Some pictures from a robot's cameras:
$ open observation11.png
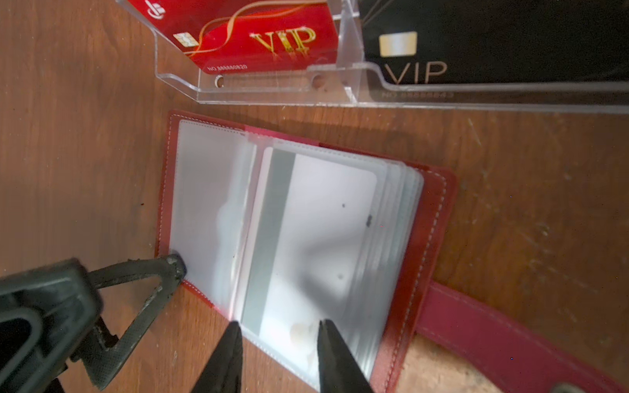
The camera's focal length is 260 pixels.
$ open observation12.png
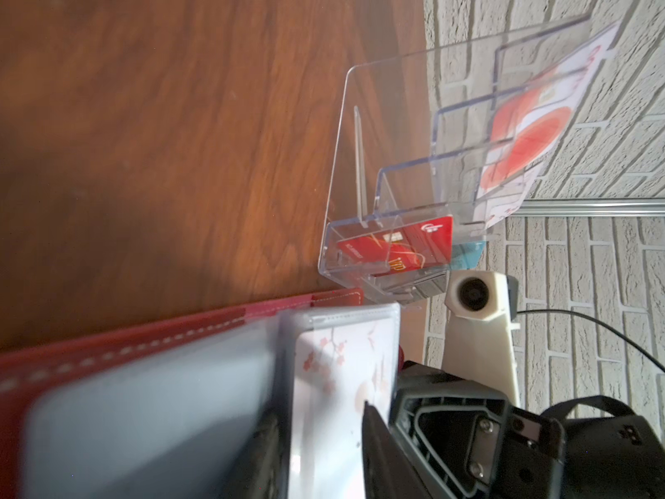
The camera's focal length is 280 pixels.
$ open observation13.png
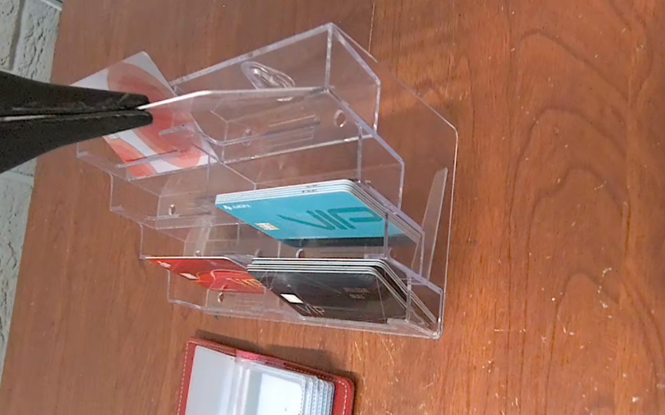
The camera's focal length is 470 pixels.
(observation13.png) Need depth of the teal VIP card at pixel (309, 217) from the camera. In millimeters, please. Around 224mm.
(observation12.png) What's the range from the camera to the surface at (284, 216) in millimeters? Around 100mm.
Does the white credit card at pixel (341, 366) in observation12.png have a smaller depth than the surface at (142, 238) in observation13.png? Yes.
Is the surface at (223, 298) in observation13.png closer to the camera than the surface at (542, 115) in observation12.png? No.
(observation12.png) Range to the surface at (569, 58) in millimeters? Around 120mm.
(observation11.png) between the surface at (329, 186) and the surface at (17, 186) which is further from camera The surface at (17, 186).
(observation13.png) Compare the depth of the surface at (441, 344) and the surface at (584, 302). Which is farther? The surface at (441, 344).
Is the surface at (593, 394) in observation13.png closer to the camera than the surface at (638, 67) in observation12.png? Yes.
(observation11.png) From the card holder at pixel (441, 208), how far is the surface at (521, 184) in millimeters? Around 27mm.
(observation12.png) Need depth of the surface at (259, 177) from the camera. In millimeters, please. Around 86mm.
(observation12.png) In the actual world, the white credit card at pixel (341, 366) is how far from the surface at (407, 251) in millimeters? Around 79mm.
